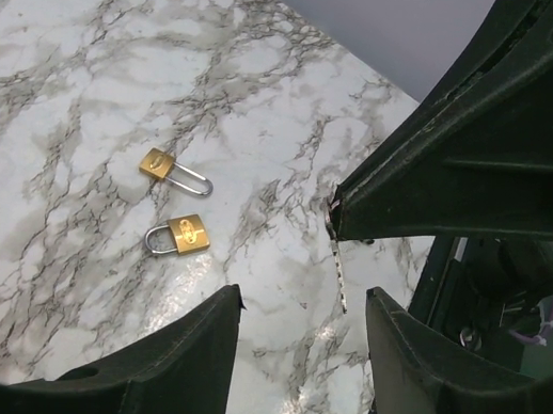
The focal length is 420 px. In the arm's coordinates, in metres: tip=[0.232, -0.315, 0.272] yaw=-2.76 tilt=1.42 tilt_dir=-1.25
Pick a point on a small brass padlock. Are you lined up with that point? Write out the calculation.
Small brass padlock: at (187, 229)
Spot straight below the gripper: (200, 409)
Offset right in the picture ≈ -0.036 m
Offset up in the picture ≈ 0.160 m
Picture right, in the arm's axes = (cos(yaw), sin(yaw)) = (cos(-2.76), sin(-2.76)) = (-0.928, -0.372)
Picture up, in the arm's axes = (-sin(yaw), cos(yaw)) = (0.372, -0.928)
Move = offset right · picture right + offset up · picture up = -0.036 · (-0.928, -0.372) + 0.160 · (0.372, -0.928) = (0.093, -0.135) m
Goal = tip + move = (0.232, -0.315) + (0.093, -0.135) = (0.325, -0.450) m
Distance to move = √(0.093² + (-0.135)²) = 0.164 m
Lined up (within 0.02 m)? 0.164 ≥ 0.02, so no
